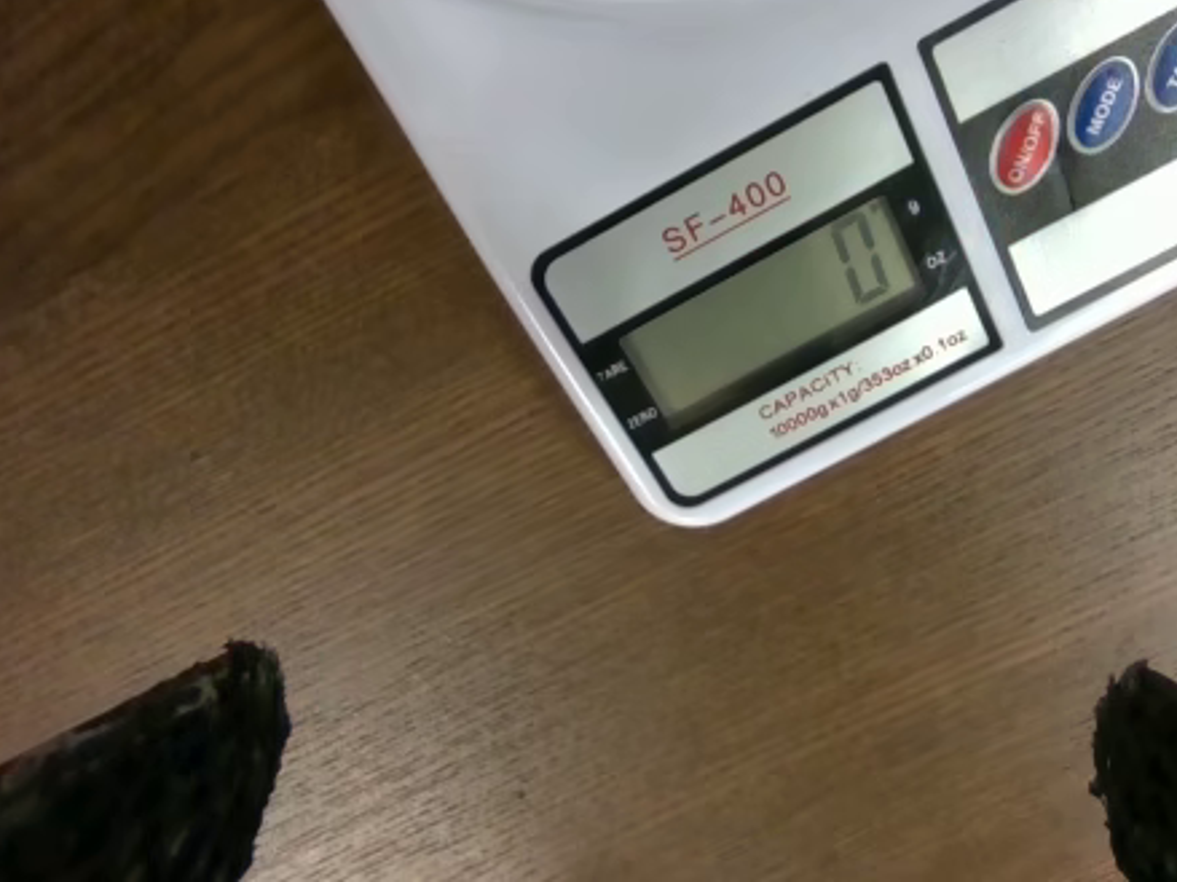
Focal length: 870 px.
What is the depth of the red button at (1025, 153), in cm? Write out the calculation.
Real span: about 1.4 cm
Edge pixels: (1025, 105), (1025, 191)
Apparent span = 191 - 105 = 86 px
Distance from the camera = focal length * real span / apparent span = 870 * 1.4 / 86 = 14.2 cm
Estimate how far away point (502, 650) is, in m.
0.193
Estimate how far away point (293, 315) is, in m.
0.171
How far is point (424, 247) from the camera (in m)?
0.168
